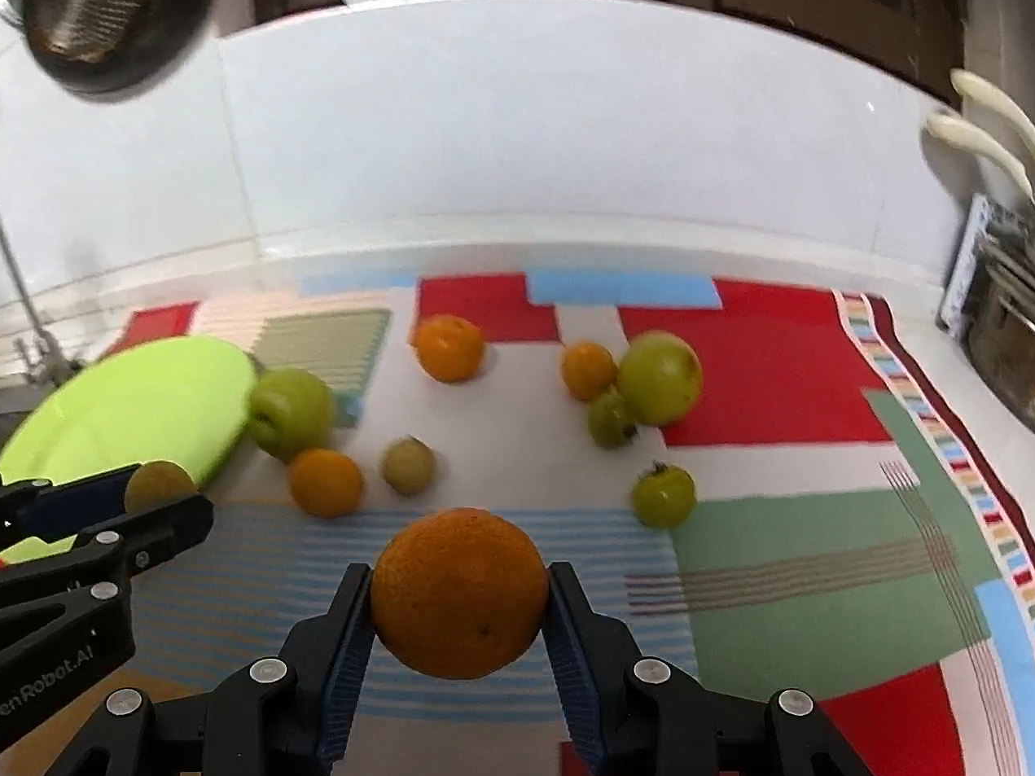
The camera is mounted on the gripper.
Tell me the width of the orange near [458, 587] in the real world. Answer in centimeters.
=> 3.8
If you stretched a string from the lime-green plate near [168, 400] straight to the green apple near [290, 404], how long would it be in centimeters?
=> 14.1
